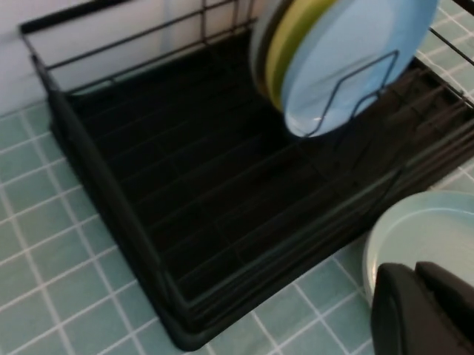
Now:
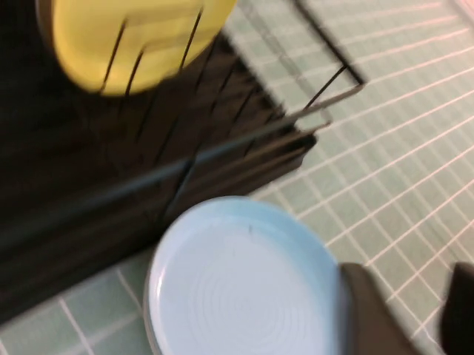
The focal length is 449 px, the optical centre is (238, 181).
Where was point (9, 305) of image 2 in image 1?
[261, 288]
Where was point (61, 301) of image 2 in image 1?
[296, 285]
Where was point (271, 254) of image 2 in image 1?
[472, 236]
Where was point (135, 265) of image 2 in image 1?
[348, 253]
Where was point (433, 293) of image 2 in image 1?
out of view
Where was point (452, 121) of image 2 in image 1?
out of view
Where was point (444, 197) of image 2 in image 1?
out of view
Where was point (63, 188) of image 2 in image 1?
[279, 190]
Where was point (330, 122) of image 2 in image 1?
out of view
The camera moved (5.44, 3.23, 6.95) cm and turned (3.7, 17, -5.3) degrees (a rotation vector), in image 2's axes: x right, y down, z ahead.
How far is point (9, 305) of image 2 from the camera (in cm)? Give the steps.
Match in image 1: (261, 288)
Lens distortion: small
Corrected for the turn = (261, 288) rotated by (-3.7, -17, 5.3) degrees = (113, 319)
Parallax in x = 113 - 9 = 104 px
Pixels from centre = 113 - 238 = -125 px
Depth = (focal length * move right - pixels from centre * move ahead) / parallax = (449 * 5.44 - (-125) * 6.95) / 104 = (2442.56 - (-868.75)) / 104 = 3311.31 / 104 = 31.8 cm
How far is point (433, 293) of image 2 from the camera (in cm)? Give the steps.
Match in image 1: out of view, so can't triangulate
Depth by eye ~ 50.7 cm
